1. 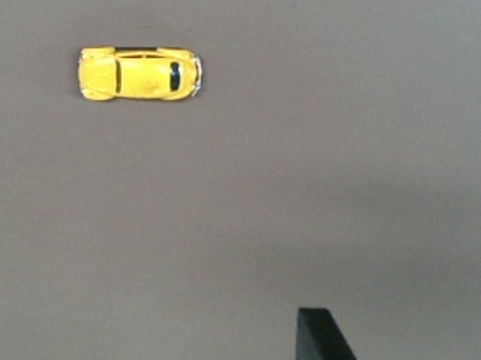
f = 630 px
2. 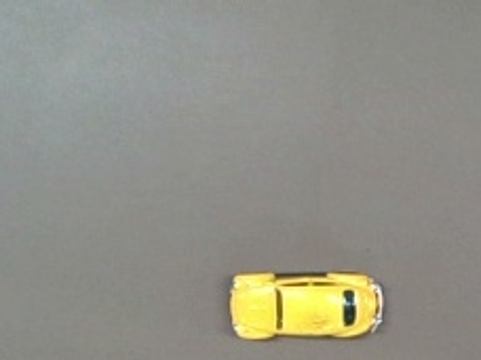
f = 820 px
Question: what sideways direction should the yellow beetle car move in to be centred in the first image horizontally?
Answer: right

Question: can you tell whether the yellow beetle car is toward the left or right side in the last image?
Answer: right

